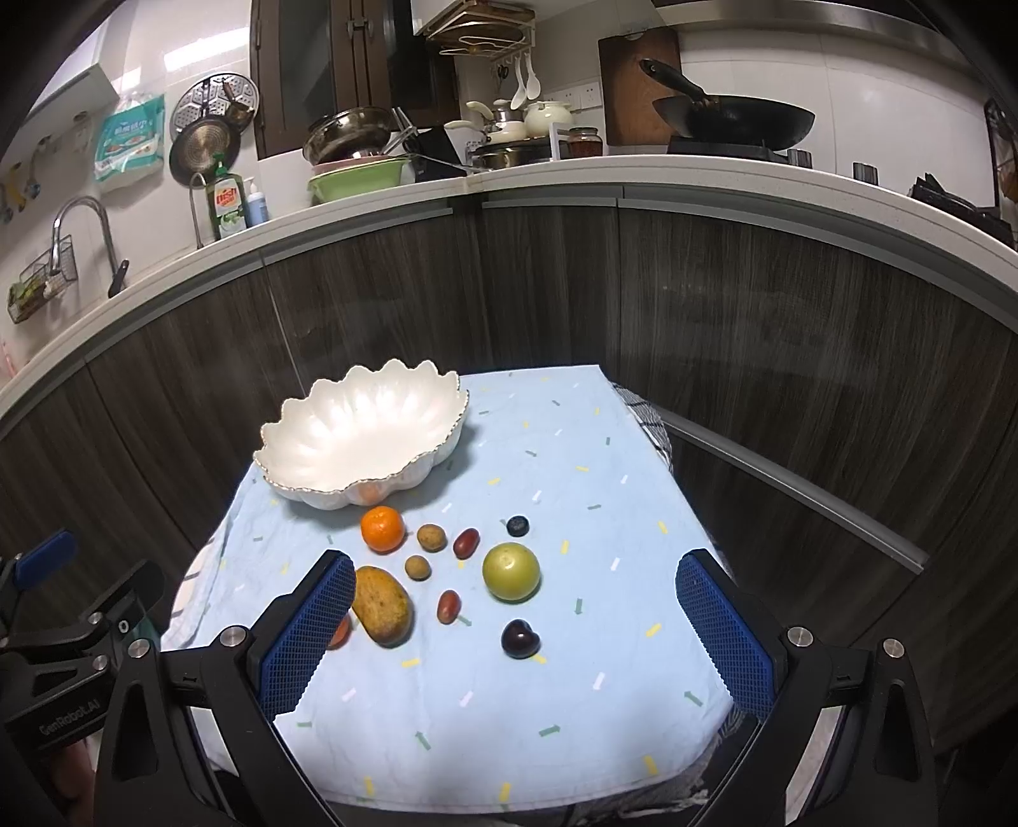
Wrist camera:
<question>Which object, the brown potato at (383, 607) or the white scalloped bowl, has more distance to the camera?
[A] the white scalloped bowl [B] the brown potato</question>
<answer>[A] the white scalloped bowl</answer>
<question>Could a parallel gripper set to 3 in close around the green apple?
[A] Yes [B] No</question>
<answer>[A] Yes</answer>
